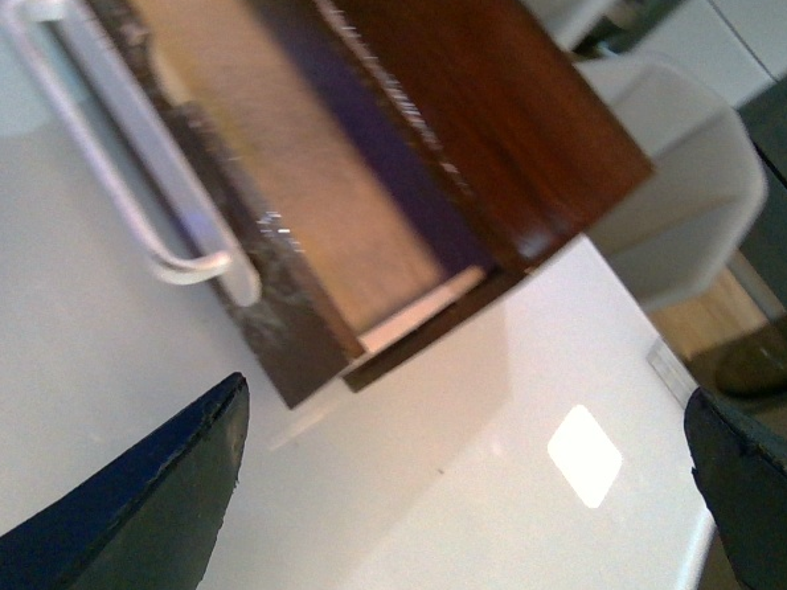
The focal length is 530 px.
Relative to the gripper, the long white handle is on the left.
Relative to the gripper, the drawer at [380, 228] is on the left.
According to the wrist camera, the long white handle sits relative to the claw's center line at 5.7 centimetres up.
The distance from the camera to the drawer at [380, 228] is 35.6 centimetres.
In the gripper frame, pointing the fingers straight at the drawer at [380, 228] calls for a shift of 3.8 centimetres left and 7.7 centimetres down.
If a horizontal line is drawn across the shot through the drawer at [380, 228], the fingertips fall below it.
